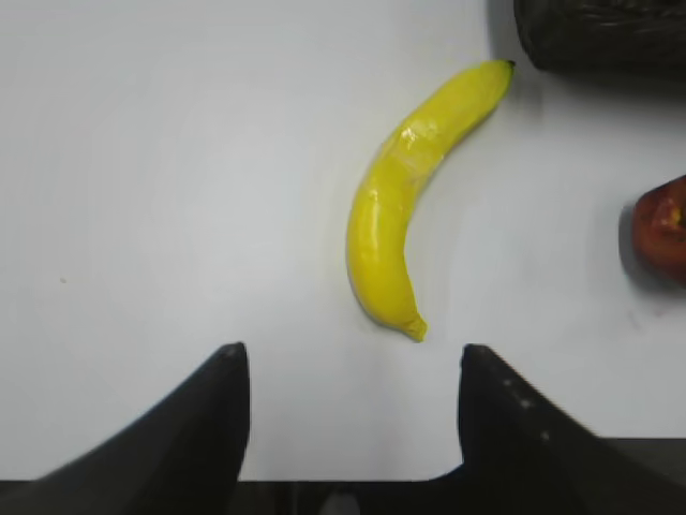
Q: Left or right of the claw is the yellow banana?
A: Right
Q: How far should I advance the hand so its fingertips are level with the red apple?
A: 184mm
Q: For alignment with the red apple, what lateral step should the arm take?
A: Right 174mm
